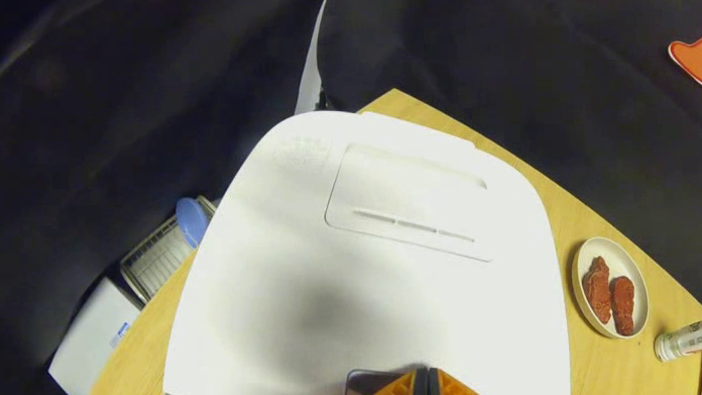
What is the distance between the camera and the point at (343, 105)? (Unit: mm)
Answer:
Roughly 983 mm from the viewpoint.
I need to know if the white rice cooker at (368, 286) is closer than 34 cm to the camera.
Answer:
Yep
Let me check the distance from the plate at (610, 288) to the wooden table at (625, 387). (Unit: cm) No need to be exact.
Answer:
About 20 cm, straight-line.
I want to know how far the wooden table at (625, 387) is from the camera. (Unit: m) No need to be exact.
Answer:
The wooden table at (625, 387) sits about 0.27 m away.
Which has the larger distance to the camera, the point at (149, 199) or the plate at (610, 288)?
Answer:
The point at (149, 199), by depth.
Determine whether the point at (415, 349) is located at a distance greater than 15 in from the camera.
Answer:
Nope
